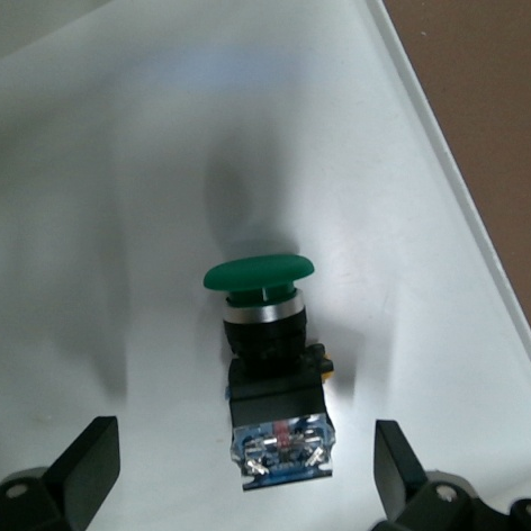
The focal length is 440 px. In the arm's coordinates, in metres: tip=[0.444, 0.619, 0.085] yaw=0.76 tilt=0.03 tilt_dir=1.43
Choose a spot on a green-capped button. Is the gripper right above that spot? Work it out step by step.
Green-capped button: at (262, 280)
Spot straight below the gripper: (250, 430)
Error right in the image ≈ 0.006 m
Error up in the image ≈ 0.058 m
Image right, in the arm's axes = (cos(yaw), sin(yaw)) = (cos(0.76), sin(0.76)) = (0.725, 0.689)
Image up, in the arm's axes = (-sin(yaw), cos(yaw)) = (-0.689, 0.725)
Move = error right × image right + error up × image up = 0.006 × (0.725, 0.689) + 0.058 × (-0.689, 0.725) = (-0.036, 0.046) m
Goal = tip + move = (0.444, 0.619) + (-0.036, 0.046) = (0.408, 0.665) m
Length of the move = √((-0.036)² + 0.046²) = 0.058 m
Lined up (within 0.02 m)? 0.058 ≥ 0.02, so no
